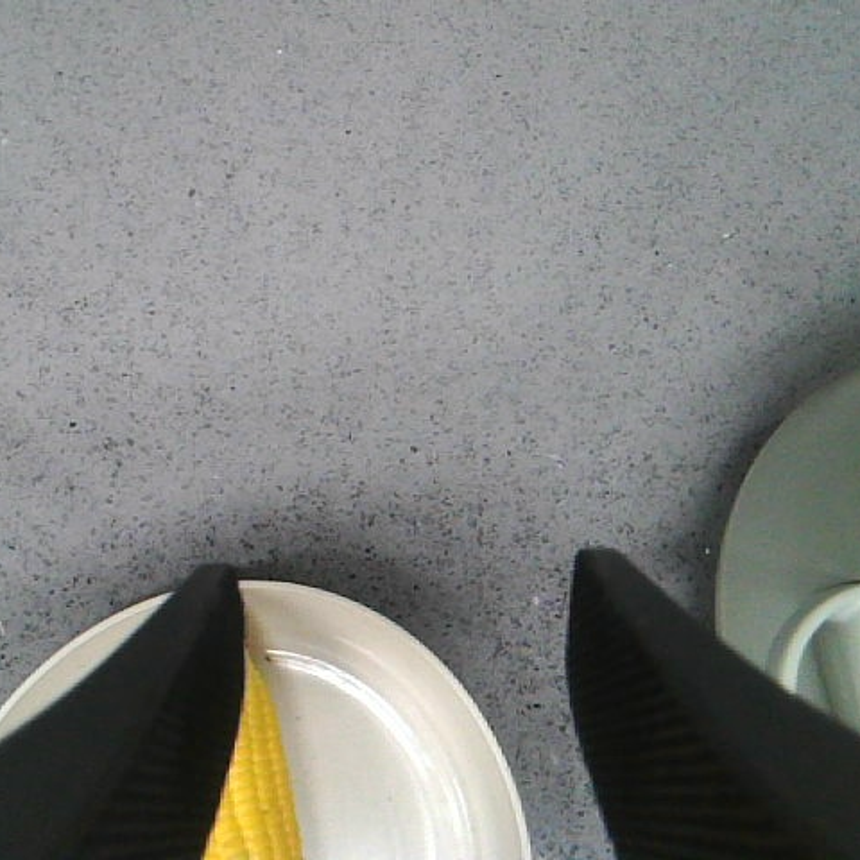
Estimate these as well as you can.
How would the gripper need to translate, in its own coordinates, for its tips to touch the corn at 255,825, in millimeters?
45 millimeters to the left, 152 millimeters down, 107 millimeters forward.
